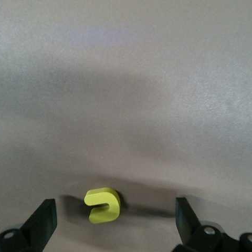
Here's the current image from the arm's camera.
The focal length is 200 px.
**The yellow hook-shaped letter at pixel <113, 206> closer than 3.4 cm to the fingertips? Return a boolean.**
True

